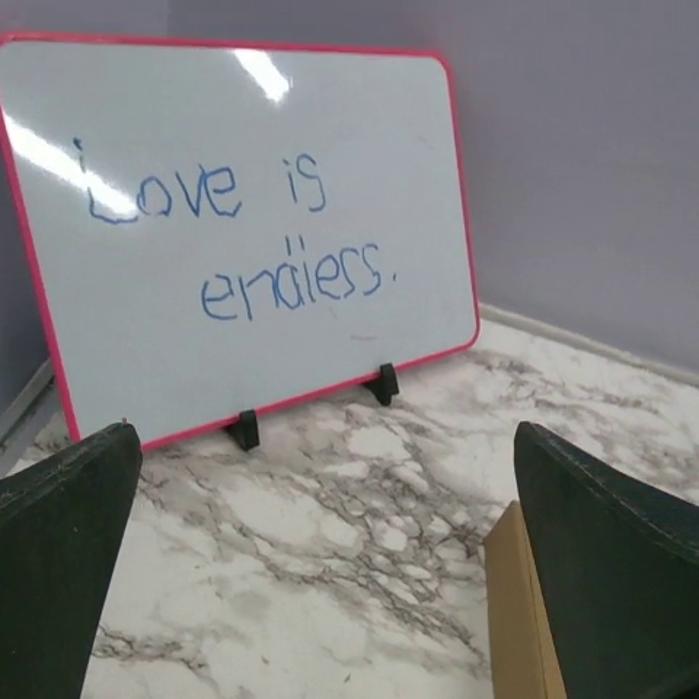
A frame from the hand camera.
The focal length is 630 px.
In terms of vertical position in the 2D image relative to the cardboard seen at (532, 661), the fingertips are further up.
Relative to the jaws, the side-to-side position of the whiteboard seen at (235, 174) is 8.7 centimeters left.
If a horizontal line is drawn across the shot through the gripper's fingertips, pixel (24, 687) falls below it.
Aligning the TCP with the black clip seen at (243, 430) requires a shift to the left.
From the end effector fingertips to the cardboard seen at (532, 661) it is 33.2 centimeters.
